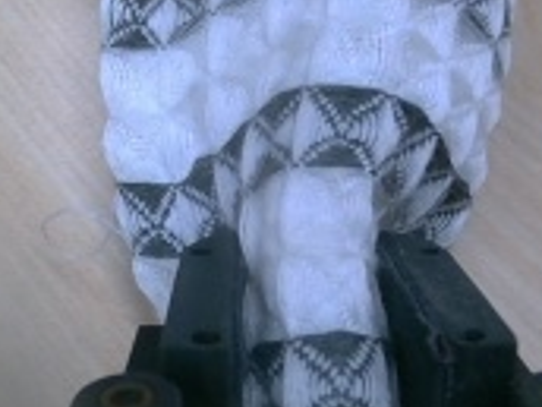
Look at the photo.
the cloth at pixel (307, 61) or the spot at pixel (58, 115) nearer to camera
the cloth at pixel (307, 61)

Give the range difference of the spot at pixel (58, 310) relative to the spot at pixel (187, 257).
3.6 centimetres

How far is it from the spot at pixel (417, 285) over to the cloth at pixel (307, 61)?
3.2 centimetres

Distance of the spot at pixel (58, 115) relative to the spot at pixel (247, 342)?
7.6 centimetres

is the camera less than 10 centimetres away from the spot at pixel (247, 342)
yes

